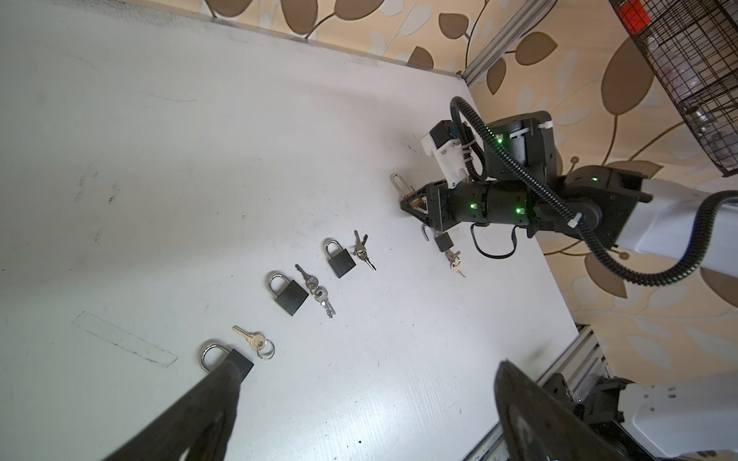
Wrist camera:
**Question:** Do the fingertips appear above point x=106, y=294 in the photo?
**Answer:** no

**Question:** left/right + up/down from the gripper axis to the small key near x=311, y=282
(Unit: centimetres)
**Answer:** left by 7.3cm and down by 12.5cm

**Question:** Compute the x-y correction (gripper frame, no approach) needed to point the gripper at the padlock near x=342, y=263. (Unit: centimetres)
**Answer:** left by 3.3cm and down by 11.6cm

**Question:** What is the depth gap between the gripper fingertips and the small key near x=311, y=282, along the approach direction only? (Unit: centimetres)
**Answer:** roughly 21.9cm

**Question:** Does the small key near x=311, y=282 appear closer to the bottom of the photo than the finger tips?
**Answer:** no

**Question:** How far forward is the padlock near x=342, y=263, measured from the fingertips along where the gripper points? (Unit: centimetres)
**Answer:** roughly 24.8cm

